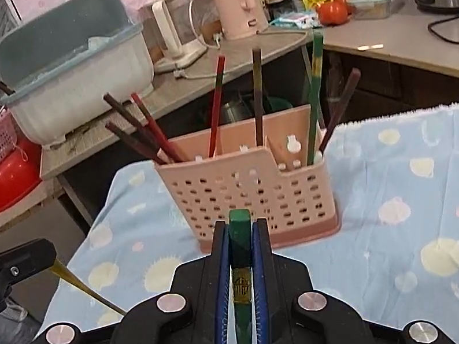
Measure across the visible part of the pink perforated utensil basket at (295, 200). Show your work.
Physical span ≈ 18.1 cm
Opposite edges: (178, 205), (327, 168)
Span in the image = √((327 − 178)² + (205 − 168)²) = 154 px
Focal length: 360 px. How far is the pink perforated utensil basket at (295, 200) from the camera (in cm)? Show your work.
Distance from the camera = focal length × physical span / span in the image = 360 × 18.1 / 154 = 42.3 cm
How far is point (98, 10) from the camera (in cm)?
92.6
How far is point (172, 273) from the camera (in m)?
0.45
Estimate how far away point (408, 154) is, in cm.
46.8
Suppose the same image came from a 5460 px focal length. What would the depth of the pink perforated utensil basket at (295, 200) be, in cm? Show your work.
Distance from the camera = focal length × physical span / span in the image = 5460 × 18.1 / 154 = 641.7 cm
